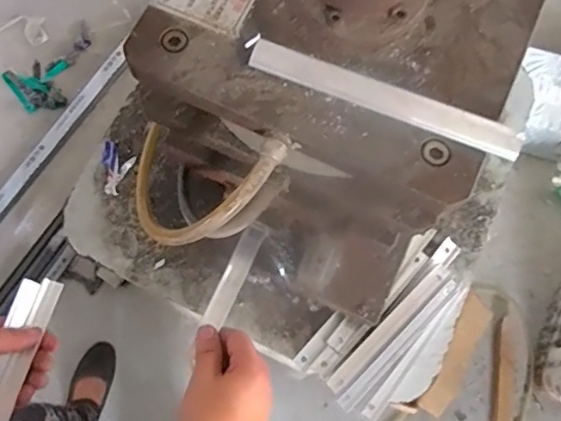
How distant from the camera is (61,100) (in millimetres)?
1519

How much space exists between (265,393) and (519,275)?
126.1 centimetres

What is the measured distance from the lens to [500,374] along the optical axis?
142.2 cm

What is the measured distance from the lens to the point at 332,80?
1.099ft

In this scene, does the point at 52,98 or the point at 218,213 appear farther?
the point at 52,98

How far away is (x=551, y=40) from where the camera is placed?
1707mm

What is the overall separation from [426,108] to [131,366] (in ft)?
4.092

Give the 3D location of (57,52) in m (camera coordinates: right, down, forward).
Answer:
(-0.666, -0.470, 1.594)

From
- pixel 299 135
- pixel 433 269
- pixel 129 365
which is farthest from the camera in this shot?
pixel 129 365

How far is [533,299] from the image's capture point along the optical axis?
1.530 meters

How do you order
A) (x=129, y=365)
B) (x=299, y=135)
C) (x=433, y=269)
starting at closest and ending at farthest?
(x=299, y=135) → (x=433, y=269) → (x=129, y=365)

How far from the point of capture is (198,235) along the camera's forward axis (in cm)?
33.7

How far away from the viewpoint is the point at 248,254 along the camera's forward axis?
20.26 inches

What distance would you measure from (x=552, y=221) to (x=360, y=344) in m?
1.237

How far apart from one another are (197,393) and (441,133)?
26.1 centimetres

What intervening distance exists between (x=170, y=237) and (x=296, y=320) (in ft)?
0.802

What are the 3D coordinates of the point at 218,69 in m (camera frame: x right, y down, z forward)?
(-0.038, -0.086, 0.333)

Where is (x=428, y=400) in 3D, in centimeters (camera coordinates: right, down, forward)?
(32.7, 42.6, 128.6)

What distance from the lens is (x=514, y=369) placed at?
56.90 inches

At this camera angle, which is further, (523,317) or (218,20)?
(523,317)

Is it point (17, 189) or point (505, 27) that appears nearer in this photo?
point (505, 27)

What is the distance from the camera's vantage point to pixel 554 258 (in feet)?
5.105

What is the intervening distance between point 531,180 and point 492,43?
1.374 metres
